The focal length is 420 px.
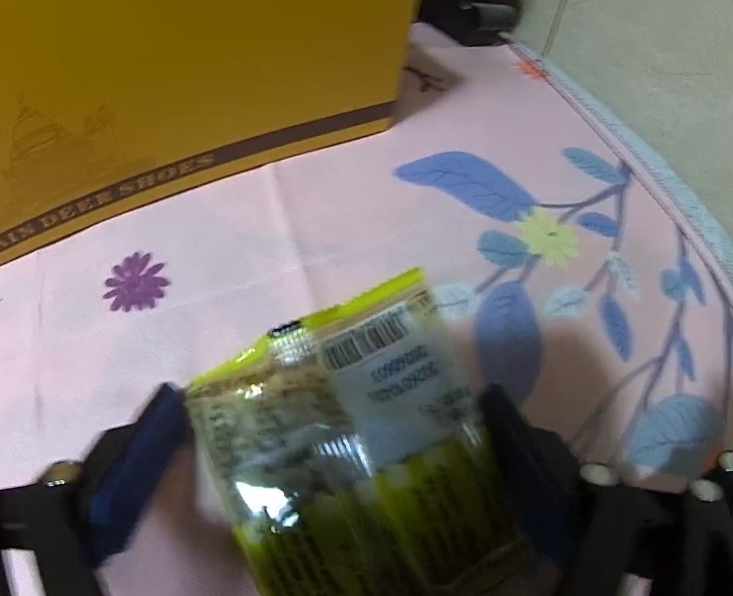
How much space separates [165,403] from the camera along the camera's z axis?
0.10 meters

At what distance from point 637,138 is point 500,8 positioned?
0.462 feet

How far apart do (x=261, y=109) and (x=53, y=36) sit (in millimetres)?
84

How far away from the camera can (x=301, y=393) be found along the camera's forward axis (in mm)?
100

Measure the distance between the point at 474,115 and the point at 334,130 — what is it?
0.09 metres

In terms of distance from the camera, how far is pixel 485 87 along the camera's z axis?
0.24m

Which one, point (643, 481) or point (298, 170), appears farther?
point (298, 170)

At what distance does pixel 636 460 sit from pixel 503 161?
151mm

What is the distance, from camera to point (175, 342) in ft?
0.41

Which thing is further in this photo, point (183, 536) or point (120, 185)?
point (120, 185)

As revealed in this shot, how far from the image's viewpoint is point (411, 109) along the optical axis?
0.692ft

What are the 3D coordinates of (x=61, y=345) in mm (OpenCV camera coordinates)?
(-104, 18, 117)

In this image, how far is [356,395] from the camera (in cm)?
10.0

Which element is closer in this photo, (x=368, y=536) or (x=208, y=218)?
(x=368, y=536)

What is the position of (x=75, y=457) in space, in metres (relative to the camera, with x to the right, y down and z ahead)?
(-0.087, 0.051, 0.099)

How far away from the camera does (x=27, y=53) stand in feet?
0.24

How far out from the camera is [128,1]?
0.267 ft

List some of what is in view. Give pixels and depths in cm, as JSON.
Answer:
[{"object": "white barcode label", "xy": [389, 388], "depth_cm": 10.1}]
